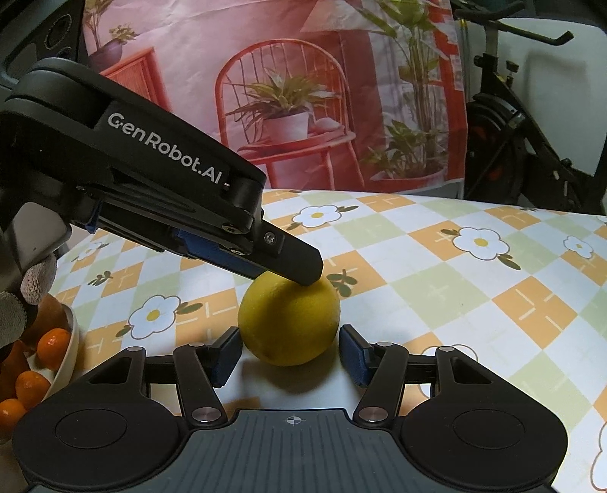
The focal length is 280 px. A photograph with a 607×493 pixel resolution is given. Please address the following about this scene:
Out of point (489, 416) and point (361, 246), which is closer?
point (489, 416)

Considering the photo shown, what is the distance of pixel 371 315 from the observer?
0.18 metres

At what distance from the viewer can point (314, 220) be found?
1.017 feet

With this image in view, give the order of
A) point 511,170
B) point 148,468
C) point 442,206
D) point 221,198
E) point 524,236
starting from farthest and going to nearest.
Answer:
point 511,170, point 442,206, point 524,236, point 221,198, point 148,468

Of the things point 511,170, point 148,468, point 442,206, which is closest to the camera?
point 148,468

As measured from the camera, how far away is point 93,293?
0.28m

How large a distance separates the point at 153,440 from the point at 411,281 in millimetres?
194

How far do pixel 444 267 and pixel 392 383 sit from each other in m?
0.17

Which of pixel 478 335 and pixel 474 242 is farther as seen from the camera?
pixel 474 242

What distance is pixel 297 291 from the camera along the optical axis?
0.399 feet

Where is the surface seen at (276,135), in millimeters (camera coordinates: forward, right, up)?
(789, -42, 391)

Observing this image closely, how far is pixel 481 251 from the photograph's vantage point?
0.20 metres

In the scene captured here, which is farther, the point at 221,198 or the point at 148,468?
the point at 221,198

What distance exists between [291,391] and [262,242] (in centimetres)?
9.3

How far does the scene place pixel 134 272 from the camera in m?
0.30

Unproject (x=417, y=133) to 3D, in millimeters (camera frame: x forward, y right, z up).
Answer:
(858, 452, 470)

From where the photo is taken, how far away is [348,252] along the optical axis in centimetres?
24.6

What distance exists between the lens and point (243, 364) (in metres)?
0.17

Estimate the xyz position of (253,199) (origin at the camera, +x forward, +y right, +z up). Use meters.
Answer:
(0.071, -0.010, 0.017)

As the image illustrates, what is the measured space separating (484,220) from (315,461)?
292 millimetres

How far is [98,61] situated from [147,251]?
715 millimetres

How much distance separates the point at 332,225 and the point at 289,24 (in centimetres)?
72.5

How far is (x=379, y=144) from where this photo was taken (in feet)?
2.84
